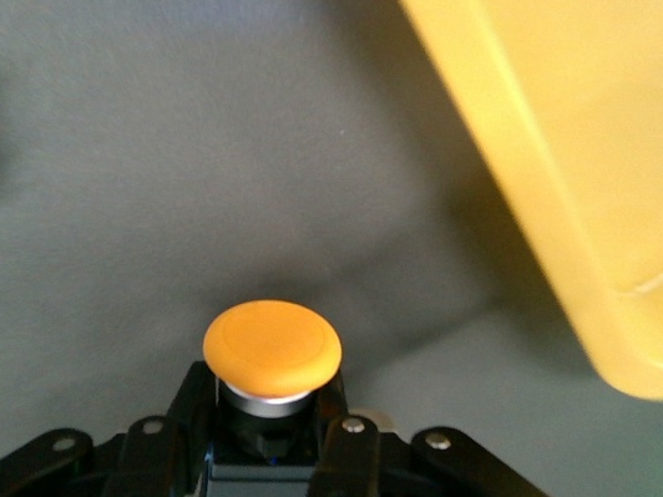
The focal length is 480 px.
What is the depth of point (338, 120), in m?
0.148
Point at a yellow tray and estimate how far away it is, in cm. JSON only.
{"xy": [550, 25], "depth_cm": 14.3}
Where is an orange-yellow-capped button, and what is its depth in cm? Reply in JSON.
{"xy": [273, 349], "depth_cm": 13.5}
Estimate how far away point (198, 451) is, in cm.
13.1
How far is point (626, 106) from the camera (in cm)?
15.6
